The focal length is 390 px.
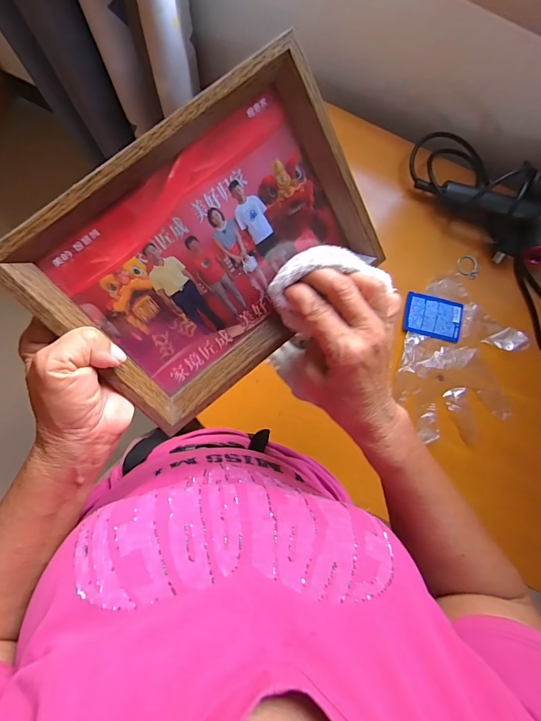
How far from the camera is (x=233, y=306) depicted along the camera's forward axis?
11.74 inches

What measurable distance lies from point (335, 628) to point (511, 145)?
67.0 cm

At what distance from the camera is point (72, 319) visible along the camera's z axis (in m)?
0.239

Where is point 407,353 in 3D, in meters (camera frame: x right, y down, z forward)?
(0.199, -0.013, 0.592)

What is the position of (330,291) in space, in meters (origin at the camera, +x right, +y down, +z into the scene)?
(0.041, -0.049, 0.272)

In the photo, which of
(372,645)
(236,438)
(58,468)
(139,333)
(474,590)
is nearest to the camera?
(372,645)

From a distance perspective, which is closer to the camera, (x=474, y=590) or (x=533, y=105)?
(x=474, y=590)

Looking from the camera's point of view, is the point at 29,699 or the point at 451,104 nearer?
the point at 29,699

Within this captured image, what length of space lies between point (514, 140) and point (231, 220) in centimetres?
54.5

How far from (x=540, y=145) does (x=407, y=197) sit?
186 millimetres

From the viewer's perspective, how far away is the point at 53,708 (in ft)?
0.578

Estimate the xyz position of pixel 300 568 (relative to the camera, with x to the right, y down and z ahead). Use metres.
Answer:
(0.017, 0.123, 0.245)

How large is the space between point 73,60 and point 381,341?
2.262 ft

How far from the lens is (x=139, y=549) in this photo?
241mm

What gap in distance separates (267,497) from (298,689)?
13.1 centimetres

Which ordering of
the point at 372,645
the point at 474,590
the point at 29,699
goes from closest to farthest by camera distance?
the point at 29,699
the point at 372,645
the point at 474,590

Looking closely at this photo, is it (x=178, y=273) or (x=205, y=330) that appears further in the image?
(x=205, y=330)

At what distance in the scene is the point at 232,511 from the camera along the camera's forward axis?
282 mm

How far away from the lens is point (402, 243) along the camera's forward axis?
0.636m

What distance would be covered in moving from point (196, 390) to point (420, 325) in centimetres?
41.2

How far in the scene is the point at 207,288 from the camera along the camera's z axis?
282 mm

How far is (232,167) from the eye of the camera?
255 millimetres

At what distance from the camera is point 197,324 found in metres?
0.292
